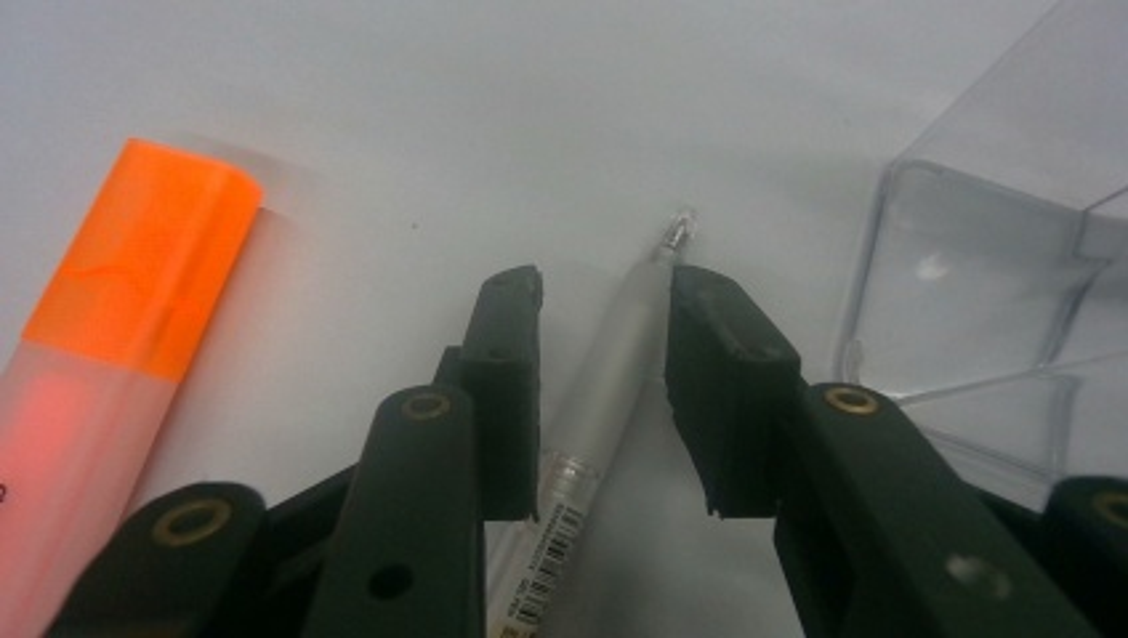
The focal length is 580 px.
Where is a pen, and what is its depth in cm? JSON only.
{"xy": [530, 554], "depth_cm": 9.6}
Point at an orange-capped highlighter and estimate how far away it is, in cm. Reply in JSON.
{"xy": [99, 362], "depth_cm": 9.3}
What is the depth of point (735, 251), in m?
0.119
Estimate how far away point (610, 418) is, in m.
0.105
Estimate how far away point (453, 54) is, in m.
0.129
